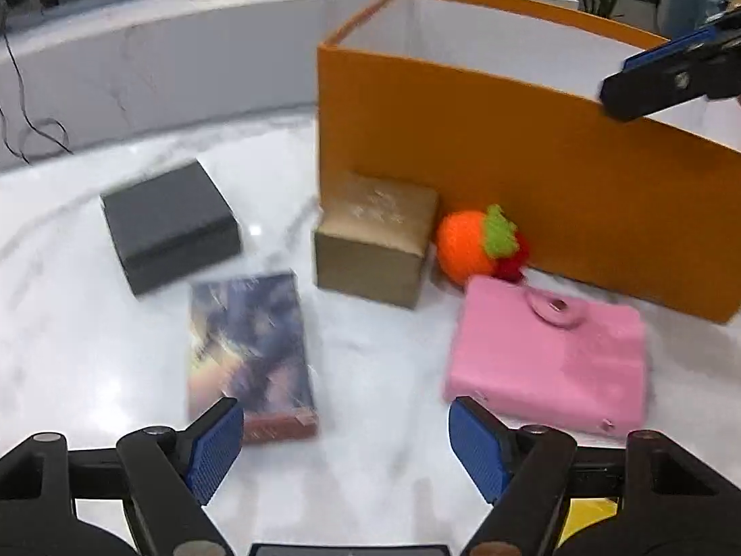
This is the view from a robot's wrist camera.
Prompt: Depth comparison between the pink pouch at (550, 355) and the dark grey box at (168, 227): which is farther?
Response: The dark grey box sits farther back.

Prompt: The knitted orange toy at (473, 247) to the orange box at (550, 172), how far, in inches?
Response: Roughly 2.3in in a straight line.

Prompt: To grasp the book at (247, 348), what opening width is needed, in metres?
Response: About 0.054m across.

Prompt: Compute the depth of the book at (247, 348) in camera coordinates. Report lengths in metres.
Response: Maybe 0.228m.

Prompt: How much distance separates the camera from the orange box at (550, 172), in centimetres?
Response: That's 24.9cm.

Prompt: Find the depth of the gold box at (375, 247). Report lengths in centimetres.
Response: 25.1cm or so.

